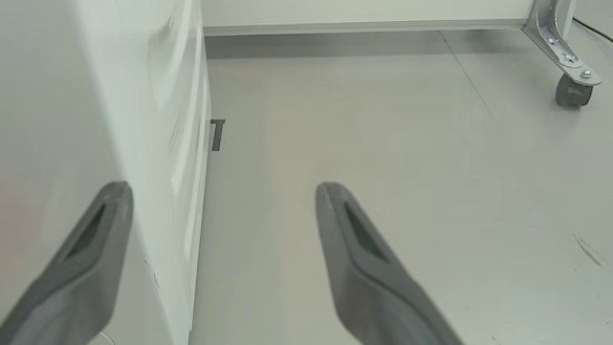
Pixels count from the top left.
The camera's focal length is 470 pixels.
Work out whether pixel column 1, row 91 or pixel column 381, row 9 is the more distant one.
pixel column 381, row 9

delta depth pixel column 164, row 296 vs pixel column 114, row 152? Roughly is fine.
9 centimeters

How far off is pixel column 27, row 42 from whoever took this picture? Roughly is fine.
18 centimeters

Pixel column 317, row 147 closer than pixel column 45, row 144?
no

